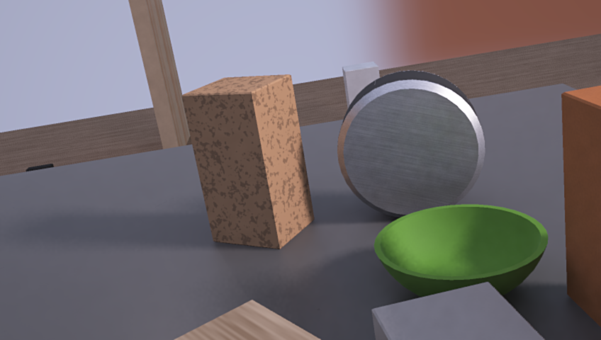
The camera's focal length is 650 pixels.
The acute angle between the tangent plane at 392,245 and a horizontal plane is 62 deg.
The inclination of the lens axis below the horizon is 19 deg.
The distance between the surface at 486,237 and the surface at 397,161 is 7.3 centimeters.
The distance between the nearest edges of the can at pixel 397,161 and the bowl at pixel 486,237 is 3.9 centimeters.
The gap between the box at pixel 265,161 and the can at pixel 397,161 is 2.2 centimeters.
